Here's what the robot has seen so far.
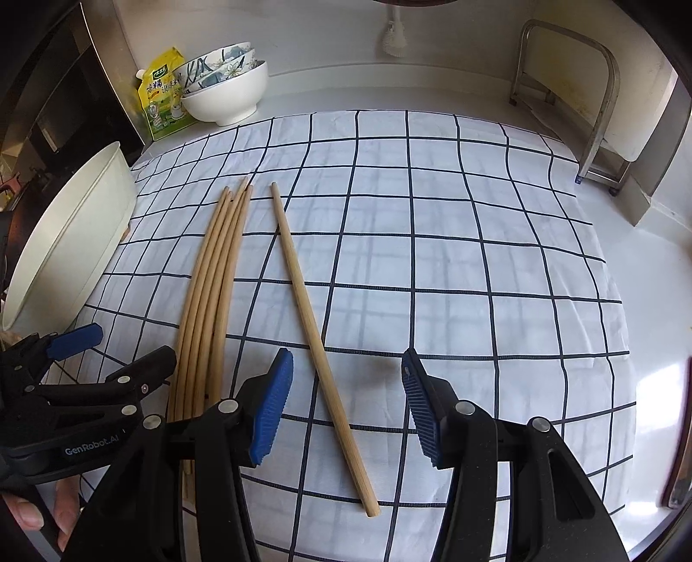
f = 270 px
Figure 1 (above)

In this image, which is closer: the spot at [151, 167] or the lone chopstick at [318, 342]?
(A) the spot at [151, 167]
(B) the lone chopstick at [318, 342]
(B)
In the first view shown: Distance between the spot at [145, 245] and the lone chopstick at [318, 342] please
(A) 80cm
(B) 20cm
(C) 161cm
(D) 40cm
(B)
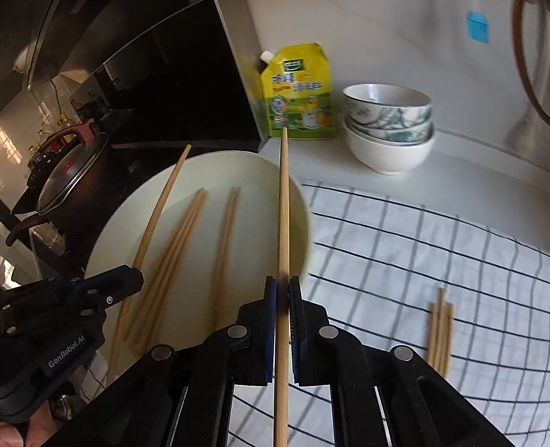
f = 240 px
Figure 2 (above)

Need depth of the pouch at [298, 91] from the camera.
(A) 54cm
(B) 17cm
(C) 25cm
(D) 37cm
(D)
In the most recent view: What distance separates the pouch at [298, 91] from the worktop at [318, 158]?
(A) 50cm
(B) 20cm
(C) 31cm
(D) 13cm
(D)
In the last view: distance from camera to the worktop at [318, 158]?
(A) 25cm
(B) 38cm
(B)
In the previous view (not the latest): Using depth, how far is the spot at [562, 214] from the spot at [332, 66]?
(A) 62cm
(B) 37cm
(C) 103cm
(B)
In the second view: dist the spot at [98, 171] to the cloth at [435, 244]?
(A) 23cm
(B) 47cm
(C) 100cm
(B)
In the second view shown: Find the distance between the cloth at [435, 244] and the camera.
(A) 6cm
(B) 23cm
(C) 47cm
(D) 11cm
(B)
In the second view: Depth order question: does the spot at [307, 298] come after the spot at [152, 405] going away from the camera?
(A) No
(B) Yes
(B)
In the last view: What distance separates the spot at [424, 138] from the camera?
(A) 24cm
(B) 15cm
(A)
